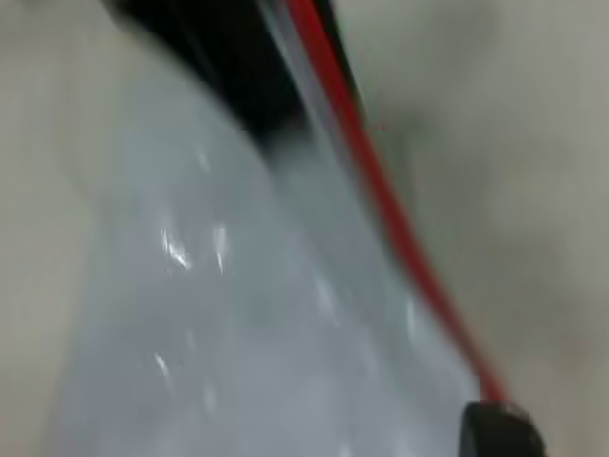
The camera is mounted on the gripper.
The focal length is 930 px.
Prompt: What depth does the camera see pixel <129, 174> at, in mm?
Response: That's 456 mm.

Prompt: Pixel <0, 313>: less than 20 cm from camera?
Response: No

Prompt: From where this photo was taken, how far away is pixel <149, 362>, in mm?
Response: Around 414 mm.

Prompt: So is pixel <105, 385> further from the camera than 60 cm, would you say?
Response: No

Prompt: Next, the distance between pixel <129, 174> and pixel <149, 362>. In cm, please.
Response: The distance is about 9.8 cm.

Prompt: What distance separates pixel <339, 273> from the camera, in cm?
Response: Around 40.7 cm.

